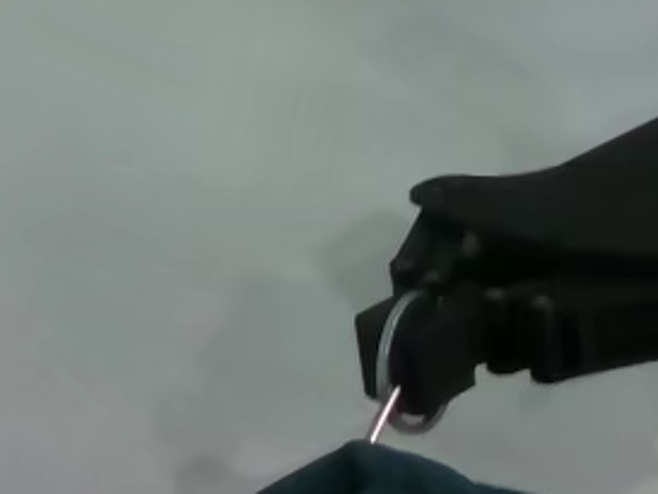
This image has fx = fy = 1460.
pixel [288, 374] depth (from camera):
47.5 centimeters
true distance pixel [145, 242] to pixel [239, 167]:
5.9 centimeters
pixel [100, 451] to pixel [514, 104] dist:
26.4 centimeters
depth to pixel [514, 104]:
61.9 centimeters
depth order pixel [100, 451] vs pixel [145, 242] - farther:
Pixel [145, 242]
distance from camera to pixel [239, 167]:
54.6 centimeters
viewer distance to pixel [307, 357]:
48.2 centimeters
